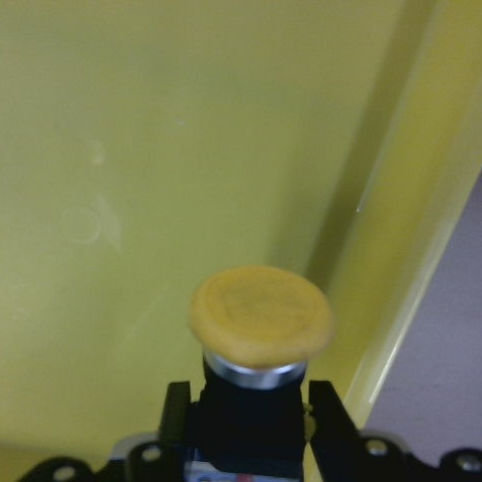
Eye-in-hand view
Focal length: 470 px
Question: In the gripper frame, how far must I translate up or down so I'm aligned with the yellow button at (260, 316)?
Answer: 41mm up.

